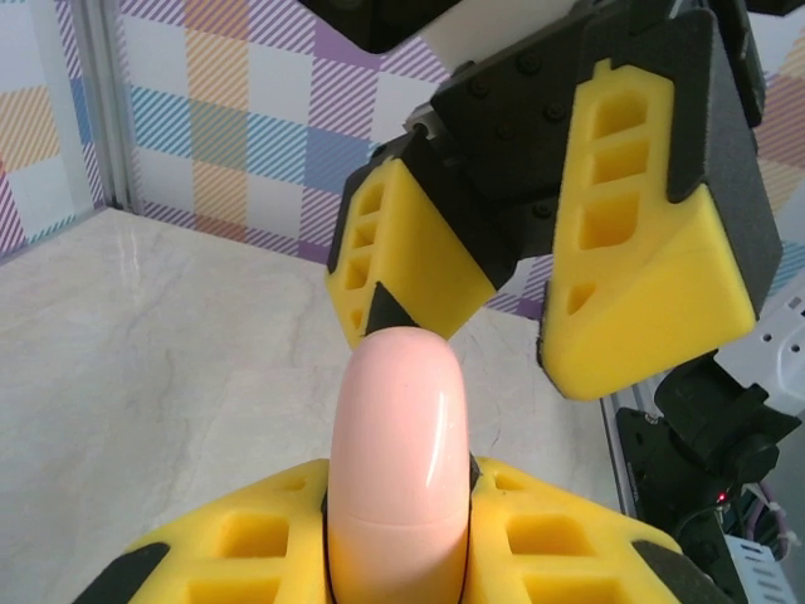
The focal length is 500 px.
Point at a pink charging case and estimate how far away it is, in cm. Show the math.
Pixel: (396, 441)
Opposite edges: (329, 463), (470, 469)
Size in the image = sqrt((470 - 329)^2 + (469 - 463)^2) = 141 px
Actual size: about 1.9 cm
Depth = focal length * actual size / size in the image = 500 * 1.9 / 141 = 6.7 cm
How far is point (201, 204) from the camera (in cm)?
77.6
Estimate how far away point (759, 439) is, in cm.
36.1
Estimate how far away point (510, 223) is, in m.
0.170
